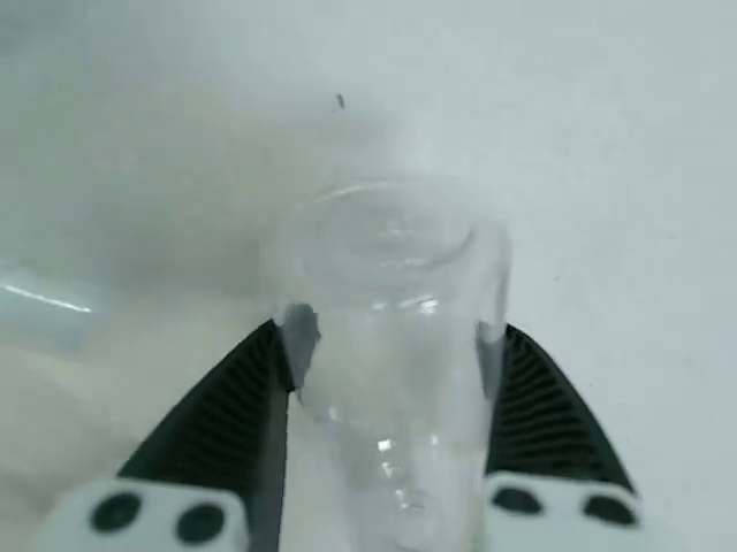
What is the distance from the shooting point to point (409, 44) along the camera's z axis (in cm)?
11.6

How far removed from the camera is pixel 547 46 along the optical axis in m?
0.118

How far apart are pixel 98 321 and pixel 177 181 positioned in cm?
4.4

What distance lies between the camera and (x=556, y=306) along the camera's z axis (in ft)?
0.464

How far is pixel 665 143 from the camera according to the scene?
0.127 meters

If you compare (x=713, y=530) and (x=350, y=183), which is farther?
(x=713, y=530)

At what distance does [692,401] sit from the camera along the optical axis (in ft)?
0.511

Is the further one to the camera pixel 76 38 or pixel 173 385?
pixel 173 385

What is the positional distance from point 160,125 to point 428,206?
2.57 inches

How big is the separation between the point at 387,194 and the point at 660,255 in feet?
0.244

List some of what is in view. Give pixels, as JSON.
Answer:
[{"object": "clear bottle", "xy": [385, 265]}]

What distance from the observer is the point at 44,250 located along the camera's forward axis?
0.128 m

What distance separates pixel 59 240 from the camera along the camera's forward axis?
0.127 m

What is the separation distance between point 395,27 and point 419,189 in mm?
36

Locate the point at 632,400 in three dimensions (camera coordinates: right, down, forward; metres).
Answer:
(0.075, 0.037, 0.154)

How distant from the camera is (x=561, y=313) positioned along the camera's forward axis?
0.142m

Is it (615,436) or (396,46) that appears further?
(615,436)

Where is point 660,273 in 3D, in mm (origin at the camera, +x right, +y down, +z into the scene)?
(75, -1, 140)
